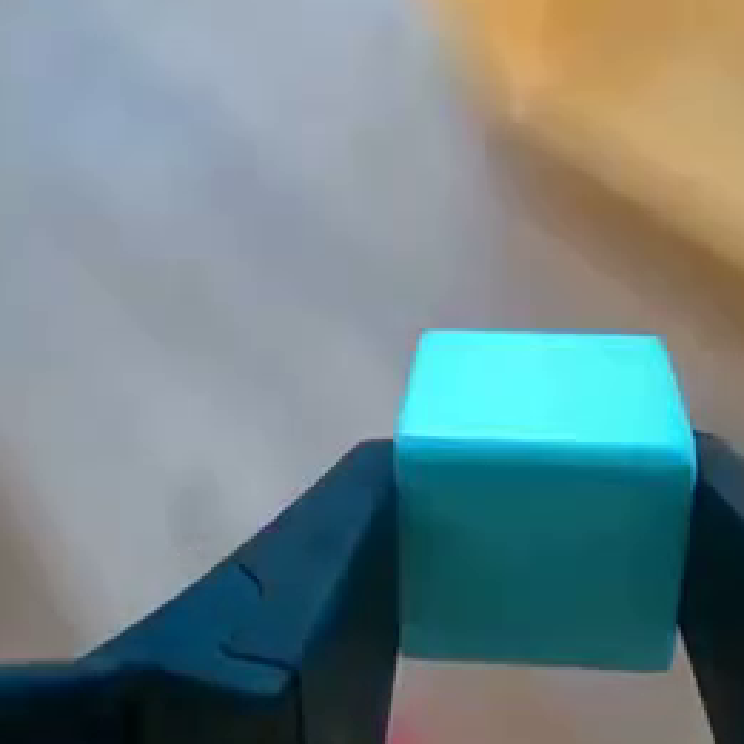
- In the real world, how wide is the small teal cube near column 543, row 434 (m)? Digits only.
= 0.029
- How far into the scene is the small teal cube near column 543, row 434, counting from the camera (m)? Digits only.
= 0.091
